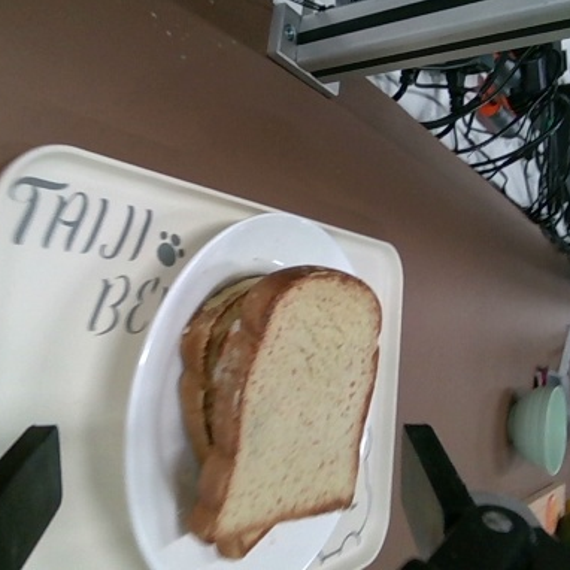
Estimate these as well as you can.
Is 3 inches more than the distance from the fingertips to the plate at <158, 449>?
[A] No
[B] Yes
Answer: A
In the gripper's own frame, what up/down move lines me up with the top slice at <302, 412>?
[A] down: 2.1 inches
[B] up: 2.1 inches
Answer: A
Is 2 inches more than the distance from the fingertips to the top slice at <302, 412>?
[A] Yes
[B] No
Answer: B
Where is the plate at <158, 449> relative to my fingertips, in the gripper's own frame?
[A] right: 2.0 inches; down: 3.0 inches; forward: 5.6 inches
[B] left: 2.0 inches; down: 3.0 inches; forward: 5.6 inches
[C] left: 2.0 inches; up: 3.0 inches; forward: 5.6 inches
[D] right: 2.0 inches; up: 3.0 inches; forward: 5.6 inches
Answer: B
